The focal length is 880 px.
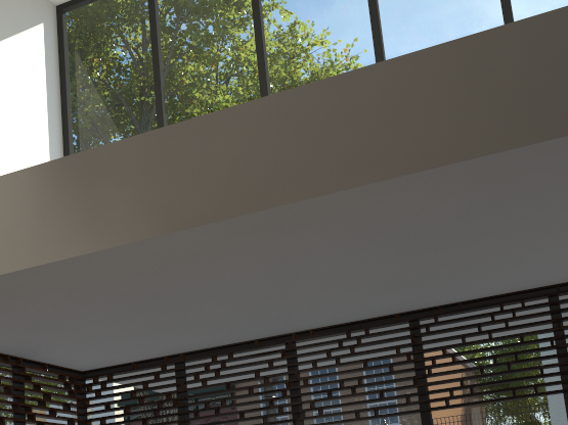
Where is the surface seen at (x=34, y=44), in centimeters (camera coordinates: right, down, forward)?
(-198, -131, 721)

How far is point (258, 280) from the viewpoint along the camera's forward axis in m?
4.68

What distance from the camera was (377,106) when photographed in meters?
3.66

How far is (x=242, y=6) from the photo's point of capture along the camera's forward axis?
697 cm

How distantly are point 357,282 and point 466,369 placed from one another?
106cm

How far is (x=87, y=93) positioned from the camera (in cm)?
732

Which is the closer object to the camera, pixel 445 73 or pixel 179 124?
pixel 445 73

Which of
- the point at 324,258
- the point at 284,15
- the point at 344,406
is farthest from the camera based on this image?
the point at 284,15

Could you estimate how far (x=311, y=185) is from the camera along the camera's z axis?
12.1ft

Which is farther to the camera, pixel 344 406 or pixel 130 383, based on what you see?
pixel 130 383

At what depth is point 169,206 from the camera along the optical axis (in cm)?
391

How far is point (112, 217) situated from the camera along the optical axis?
4007mm

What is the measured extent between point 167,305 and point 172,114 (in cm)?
233

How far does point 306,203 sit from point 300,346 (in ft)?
7.80

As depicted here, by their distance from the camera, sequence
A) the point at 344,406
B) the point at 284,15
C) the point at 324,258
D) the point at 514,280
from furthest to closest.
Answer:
the point at 284,15 > the point at 344,406 > the point at 514,280 > the point at 324,258

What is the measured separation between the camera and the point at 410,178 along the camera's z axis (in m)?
3.56

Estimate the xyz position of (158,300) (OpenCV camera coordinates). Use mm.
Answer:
(-698, 490, 4864)

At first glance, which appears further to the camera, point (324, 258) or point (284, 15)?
point (284, 15)

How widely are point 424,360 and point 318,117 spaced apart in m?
2.35

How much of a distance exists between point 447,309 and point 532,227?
1.45 m

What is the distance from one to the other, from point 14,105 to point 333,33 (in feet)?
7.90

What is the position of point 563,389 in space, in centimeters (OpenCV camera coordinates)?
(165, 105, 519)

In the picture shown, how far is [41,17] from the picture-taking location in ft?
24.3
